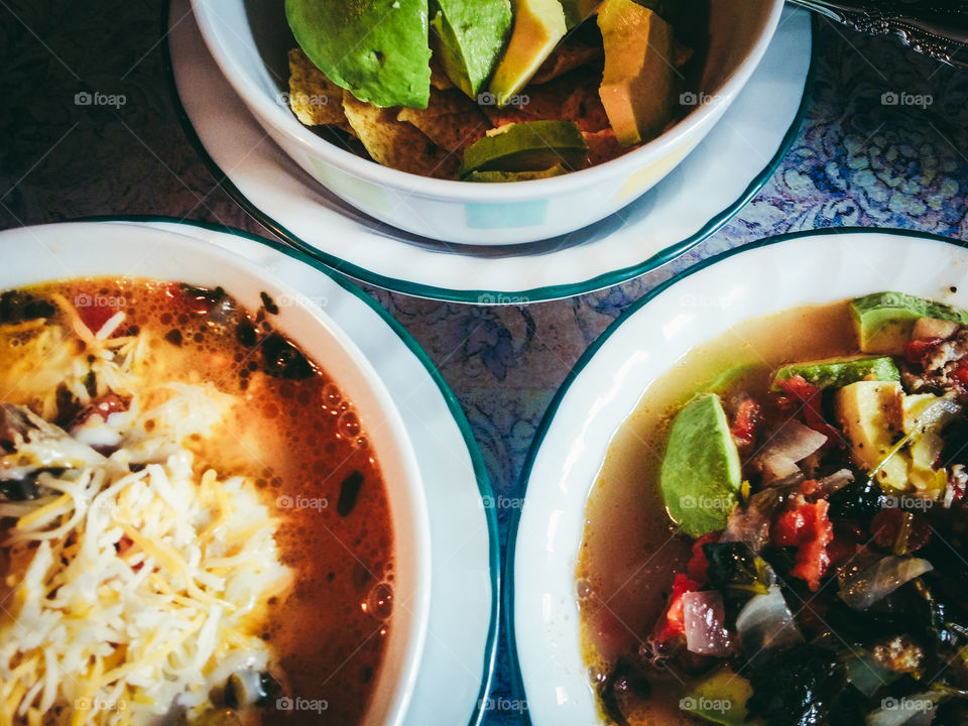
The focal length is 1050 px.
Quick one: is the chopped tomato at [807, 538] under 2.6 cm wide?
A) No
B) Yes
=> B
